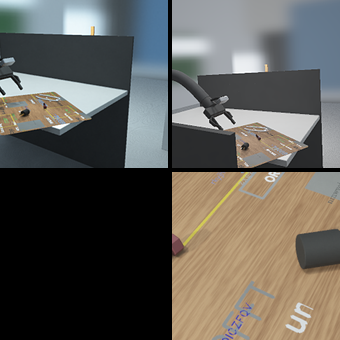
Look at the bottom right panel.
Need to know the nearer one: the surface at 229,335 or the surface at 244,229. the surface at 229,335
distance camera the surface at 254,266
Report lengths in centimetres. roughly 26.9 centimeters
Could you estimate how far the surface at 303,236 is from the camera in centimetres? roughly 25.6 centimeters
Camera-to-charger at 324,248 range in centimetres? roughly 25.0 centimeters
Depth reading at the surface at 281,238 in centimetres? roughly 28.9 centimeters
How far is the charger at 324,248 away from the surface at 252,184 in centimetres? roughly 12.1 centimeters
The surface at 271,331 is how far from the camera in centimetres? roughly 23.3 centimeters
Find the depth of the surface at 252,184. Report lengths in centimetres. roughly 33.4 centimeters
